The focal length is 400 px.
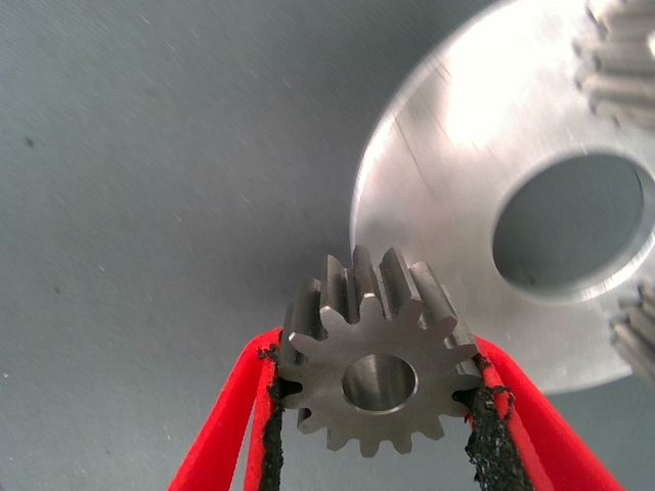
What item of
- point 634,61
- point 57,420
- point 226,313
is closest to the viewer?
point 634,61

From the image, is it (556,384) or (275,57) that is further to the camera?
(556,384)

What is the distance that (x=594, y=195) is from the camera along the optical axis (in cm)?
12.6

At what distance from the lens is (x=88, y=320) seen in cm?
14.7

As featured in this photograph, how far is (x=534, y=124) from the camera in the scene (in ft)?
0.36

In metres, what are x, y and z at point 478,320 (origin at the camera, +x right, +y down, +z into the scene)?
(0.051, 0.025, 0.140)

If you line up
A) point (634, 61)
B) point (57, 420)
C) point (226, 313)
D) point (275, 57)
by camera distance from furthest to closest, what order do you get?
point (57, 420), point (226, 313), point (275, 57), point (634, 61)

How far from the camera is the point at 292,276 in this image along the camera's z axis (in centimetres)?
13.9

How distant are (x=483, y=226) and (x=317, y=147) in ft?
0.18

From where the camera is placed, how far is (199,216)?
5.06 inches

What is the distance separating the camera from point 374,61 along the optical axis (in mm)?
109

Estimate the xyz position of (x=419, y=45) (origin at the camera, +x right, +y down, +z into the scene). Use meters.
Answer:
(0.023, -0.055, 0.107)

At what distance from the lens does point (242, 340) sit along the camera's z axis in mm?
152

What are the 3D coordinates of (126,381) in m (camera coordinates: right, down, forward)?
(-0.084, 0.053, 0.161)

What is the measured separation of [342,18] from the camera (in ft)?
0.34

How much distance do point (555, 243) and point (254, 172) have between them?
0.10 m

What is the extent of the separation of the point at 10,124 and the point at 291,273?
94 mm

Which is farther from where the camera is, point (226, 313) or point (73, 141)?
point (226, 313)

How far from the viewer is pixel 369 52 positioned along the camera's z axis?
10.8cm

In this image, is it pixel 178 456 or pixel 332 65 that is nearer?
pixel 332 65

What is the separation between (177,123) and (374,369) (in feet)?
0.29

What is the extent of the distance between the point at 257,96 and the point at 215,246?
0.164 feet

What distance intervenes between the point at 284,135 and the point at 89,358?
118 mm
